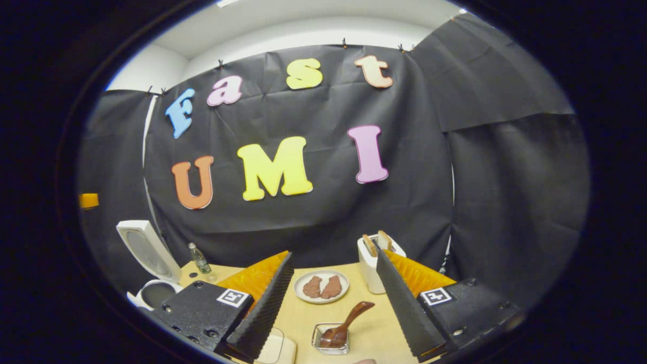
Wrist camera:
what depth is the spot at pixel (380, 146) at I'd estimate 812 mm.
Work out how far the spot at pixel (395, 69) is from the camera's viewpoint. 813 mm.
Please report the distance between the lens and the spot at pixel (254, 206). Depth: 803 mm.
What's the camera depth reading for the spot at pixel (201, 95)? Approximately 723 mm.
